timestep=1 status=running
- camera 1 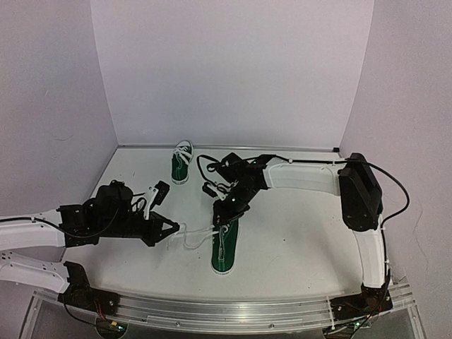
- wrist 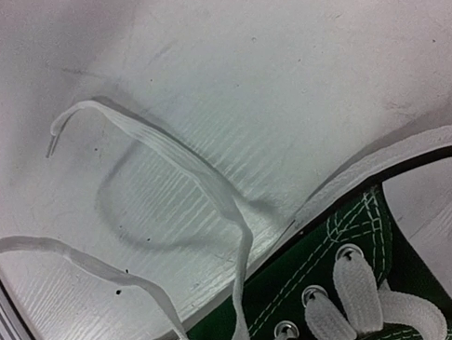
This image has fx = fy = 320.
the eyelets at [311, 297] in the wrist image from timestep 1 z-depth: 9.6 cm
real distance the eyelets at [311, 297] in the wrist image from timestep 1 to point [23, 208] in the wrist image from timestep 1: 22.3 cm
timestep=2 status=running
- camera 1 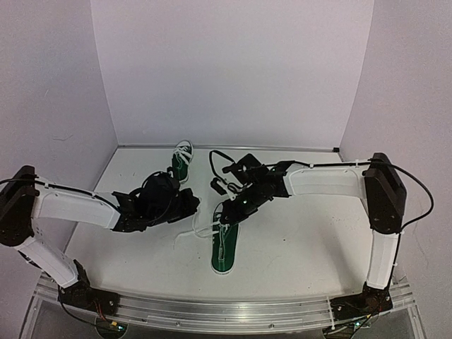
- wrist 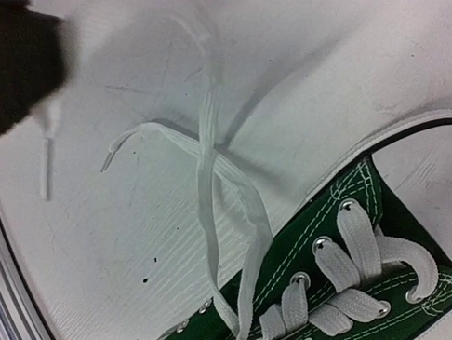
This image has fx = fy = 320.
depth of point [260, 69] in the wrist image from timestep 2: 18.7 cm
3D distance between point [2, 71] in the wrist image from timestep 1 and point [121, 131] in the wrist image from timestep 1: 16.1 cm
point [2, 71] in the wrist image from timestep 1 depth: 22.7 cm
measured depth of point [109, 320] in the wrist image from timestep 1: 18.9 cm
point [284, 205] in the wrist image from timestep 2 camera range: 17.3 cm
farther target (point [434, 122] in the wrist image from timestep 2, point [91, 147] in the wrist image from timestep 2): point [91, 147] in the wrist image from timestep 2
